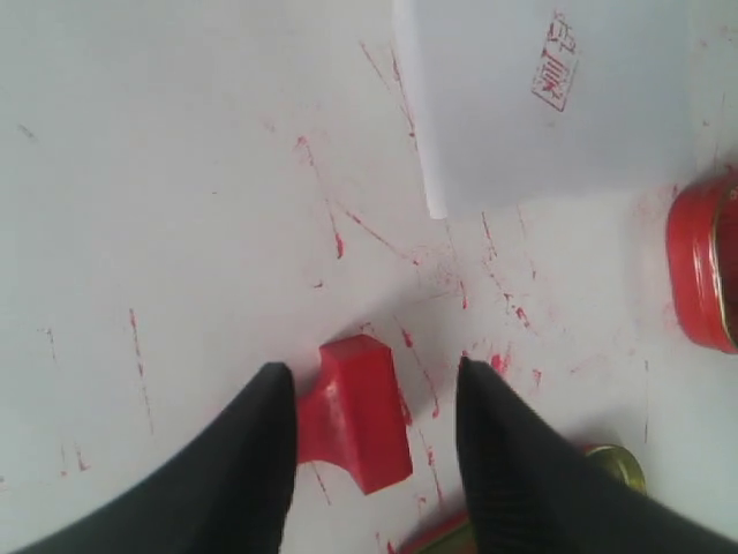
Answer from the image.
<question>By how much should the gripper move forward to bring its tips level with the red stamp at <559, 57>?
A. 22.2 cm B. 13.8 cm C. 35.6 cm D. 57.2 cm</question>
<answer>B. 13.8 cm</answer>
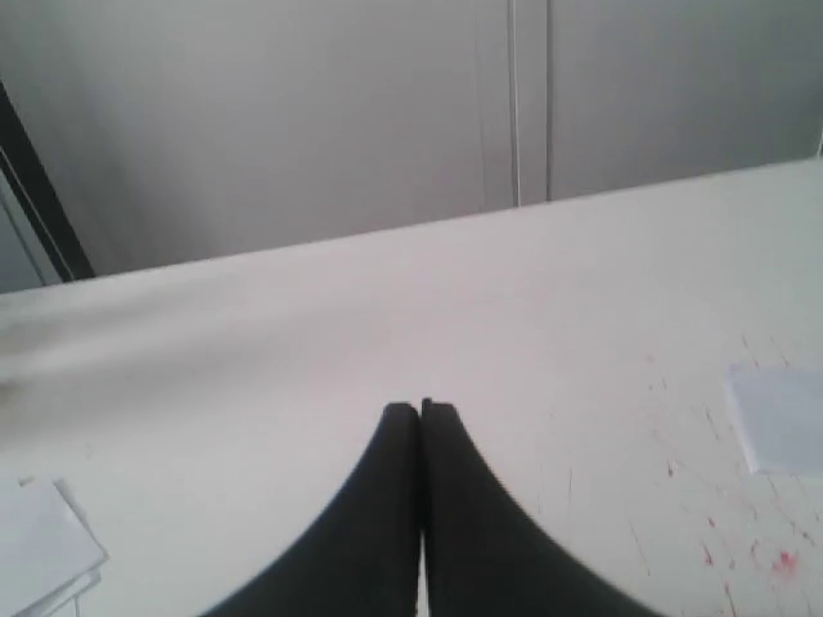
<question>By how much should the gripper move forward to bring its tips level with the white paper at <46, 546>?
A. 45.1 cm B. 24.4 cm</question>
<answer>B. 24.4 cm</answer>
